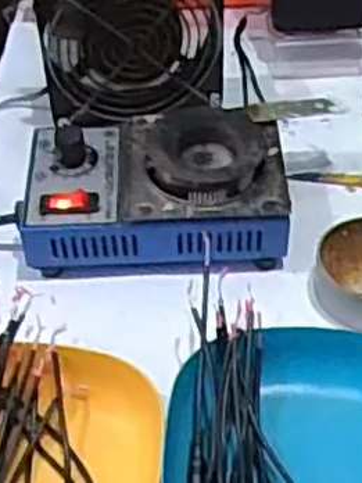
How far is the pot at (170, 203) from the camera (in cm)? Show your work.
Edges: (16, 206), (289, 196)
Physical size ≈ 16.3 cm
Size in the image = sqrt((289 - 16)^2 + (206 - 196)^2) = 273 px
Focal length ≈ 890 px
Distance from the camera = focal length * physical size / size in the image = 890 * 16.3 / 273 = 53.1 cm
